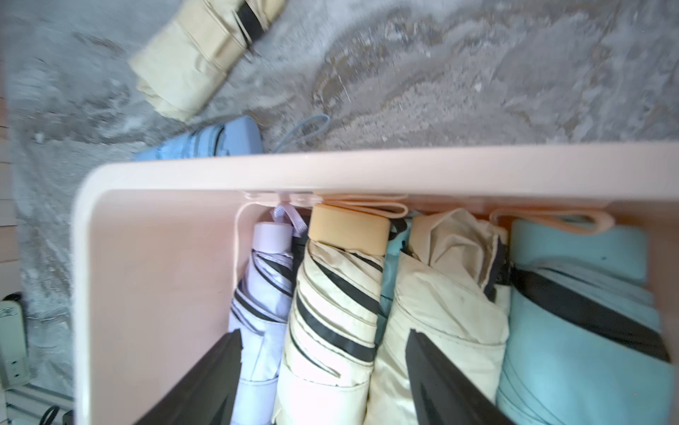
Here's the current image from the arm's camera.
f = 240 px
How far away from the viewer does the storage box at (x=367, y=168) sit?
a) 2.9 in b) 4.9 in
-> a
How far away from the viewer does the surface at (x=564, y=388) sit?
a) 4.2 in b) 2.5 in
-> a
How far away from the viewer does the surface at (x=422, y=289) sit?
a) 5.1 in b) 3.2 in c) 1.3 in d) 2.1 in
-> a
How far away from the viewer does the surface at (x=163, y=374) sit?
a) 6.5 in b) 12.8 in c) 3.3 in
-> a
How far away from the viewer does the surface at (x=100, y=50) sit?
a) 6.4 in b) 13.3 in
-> b
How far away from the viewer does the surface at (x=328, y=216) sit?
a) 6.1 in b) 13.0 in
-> a
